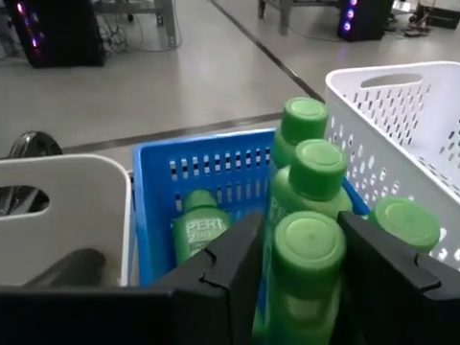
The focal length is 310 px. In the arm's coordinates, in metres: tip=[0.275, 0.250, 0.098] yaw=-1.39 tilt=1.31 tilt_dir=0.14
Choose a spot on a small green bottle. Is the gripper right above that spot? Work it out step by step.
Small green bottle: at (399, 216)
Going straight down, the gripper lands at: (301, 229)
Gap right in the image ≈ 0.030 m
Gap up in the image ≈ -0.004 m
Image right, in the arm's axes = (cos(yaw), sin(yaw)) = (cos(-1.39), sin(-1.39)) = (0.180, -0.984)
Image up, in the arm's axes = (-sin(yaw), cos(yaw)) = (0.984, 0.180)
Move = gap right * image right + gap up * image up = 0.030 * (0.180, -0.984) + (-0.004) * (0.984, 0.180) = (0.001, -0.030) m
Target = tip + move = (0.275, 0.250) + (0.001, -0.030) = (0.276, 0.220) m
Distance to move = sqrt(0.001^2 + (-0.030)^2) = 0.030 m
Lined up (within 0.02 m)? 0.030 >= 0.02, so no
